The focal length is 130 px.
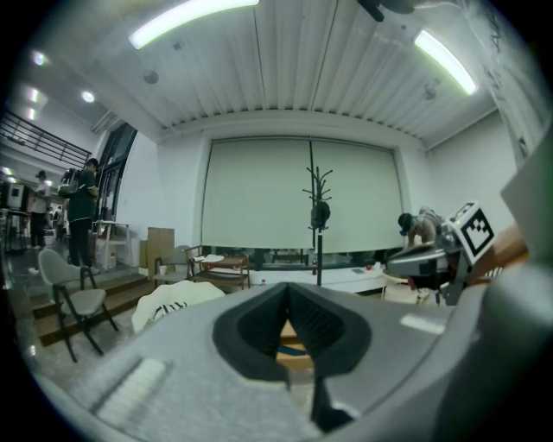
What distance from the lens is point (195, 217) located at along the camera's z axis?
5.803 ft

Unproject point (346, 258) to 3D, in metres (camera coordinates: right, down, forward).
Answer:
(1.065, 0.732, 2.026)

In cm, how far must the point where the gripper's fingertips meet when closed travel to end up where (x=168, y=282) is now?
175.9

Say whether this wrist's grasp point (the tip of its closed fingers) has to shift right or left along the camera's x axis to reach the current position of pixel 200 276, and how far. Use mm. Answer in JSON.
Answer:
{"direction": "left", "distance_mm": 1009}

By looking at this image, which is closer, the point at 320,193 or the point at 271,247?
the point at 320,193

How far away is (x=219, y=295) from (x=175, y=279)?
61.3 centimetres

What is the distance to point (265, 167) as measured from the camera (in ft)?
6.541

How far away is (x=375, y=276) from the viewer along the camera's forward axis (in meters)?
1.581

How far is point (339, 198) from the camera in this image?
194.7 centimetres

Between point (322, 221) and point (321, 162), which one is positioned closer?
point (322, 221)

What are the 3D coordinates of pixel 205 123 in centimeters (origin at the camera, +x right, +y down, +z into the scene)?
(-132.5, -156.5, 176.2)

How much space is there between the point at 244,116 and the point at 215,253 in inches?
93.98

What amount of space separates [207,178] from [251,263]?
1.601 metres

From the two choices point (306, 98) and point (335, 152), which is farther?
point (335, 152)

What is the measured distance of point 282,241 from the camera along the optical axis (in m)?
1.883

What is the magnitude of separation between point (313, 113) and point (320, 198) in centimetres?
153.6

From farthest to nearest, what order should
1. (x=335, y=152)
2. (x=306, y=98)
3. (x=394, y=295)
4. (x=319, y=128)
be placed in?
(x=335, y=152), (x=319, y=128), (x=306, y=98), (x=394, y=295)

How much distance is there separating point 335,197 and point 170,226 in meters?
2.648

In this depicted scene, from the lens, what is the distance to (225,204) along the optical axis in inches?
76.10

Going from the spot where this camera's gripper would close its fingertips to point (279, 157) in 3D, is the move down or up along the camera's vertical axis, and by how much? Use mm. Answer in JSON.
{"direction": "up", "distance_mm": 992}

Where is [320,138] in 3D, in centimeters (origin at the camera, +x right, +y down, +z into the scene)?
(66.1, -134.3, 204.2)

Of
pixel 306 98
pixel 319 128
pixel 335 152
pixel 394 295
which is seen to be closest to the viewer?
pixel 394 295

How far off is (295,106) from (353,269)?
9.067ft

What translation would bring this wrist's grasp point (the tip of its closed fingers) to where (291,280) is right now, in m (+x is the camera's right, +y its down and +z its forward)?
(0.109, 0.821, 1.542)

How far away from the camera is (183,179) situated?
1761 millimetres

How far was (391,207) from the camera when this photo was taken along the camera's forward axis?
6.370ft

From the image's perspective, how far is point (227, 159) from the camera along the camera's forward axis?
79.16 inches
